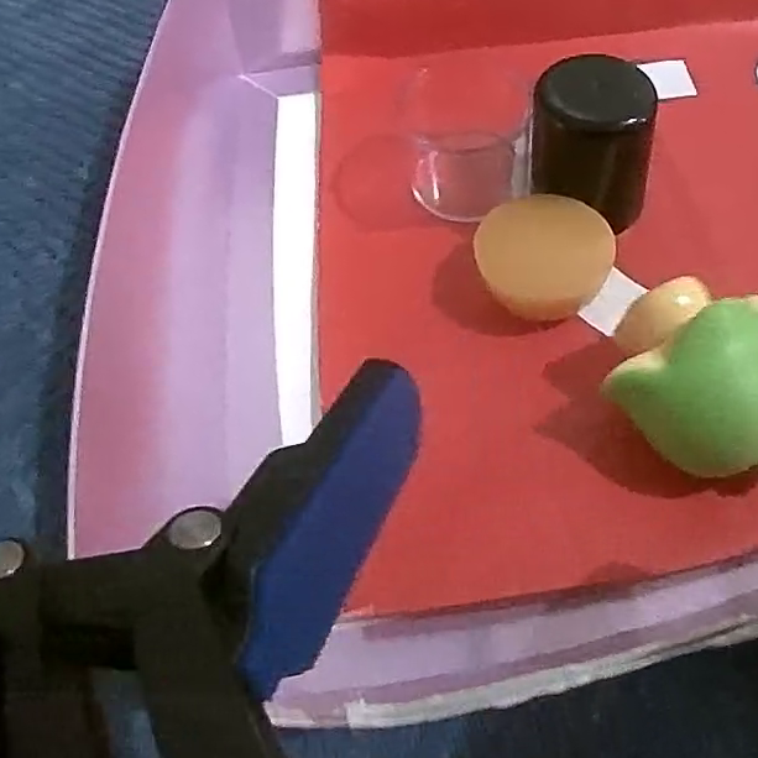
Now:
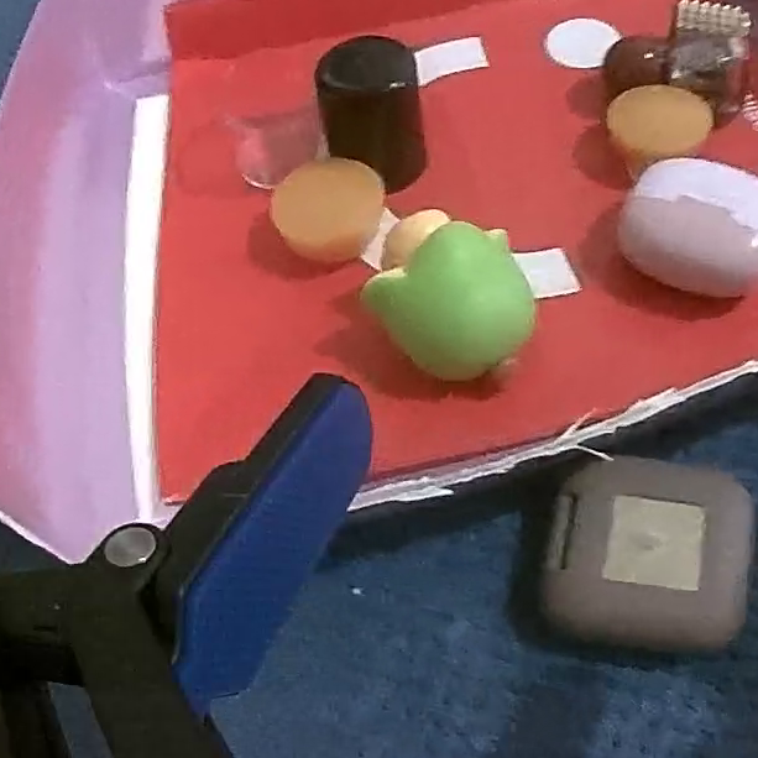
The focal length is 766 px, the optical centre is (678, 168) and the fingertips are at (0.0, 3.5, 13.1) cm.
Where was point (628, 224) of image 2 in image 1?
out of view
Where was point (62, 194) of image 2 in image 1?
[190, 202]
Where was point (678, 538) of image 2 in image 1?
out of view
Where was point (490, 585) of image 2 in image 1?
[748, 703]
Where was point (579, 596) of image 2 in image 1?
out of view
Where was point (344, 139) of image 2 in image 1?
[564, 175]
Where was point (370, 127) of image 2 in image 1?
[597, 165]
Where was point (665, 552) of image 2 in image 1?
out of view
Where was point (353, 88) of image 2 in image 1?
[585, 118]
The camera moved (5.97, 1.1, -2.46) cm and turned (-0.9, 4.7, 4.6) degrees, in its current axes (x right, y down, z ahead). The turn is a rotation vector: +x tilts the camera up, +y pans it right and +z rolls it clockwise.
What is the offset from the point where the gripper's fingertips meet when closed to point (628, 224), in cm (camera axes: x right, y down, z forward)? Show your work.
Match in image 1: out of view, so can't triangulate
Depth ≈ 23.3 cm
Right of the camera = (x - centre x) × depth / focal length = (628 - 678) × 23.3 / 766 = -1.5 cm
Down from the camera = (y - centre y) × depth / focal length = (224 - 168) × 23.3 / 766 = 1.7 cm
Offset = (right, down, depth) - fingertips = (-1.5, 1.7, 23.3) - (0.0, 3.5, 13.1) = (-1.5, -1.8, 10.2) cm
Would closing now pinch that exact spot? no
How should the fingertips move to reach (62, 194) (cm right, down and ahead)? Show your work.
Match in image 1: (190, 202)
Lens distortion: too large to triangulate
Depth ≈ 20.2 cm
Right of the camera ≈ -21.4 cm
Down from the camera ≈ 0.9 cm
Offset = (right, down, depth) - fingertips = (-21.4, 0.9, 20.2) - (0.0, 3.5, 13.1) = (-21.4, -2.6, 7.1) cm
Would closing now pinch that exact spot? no
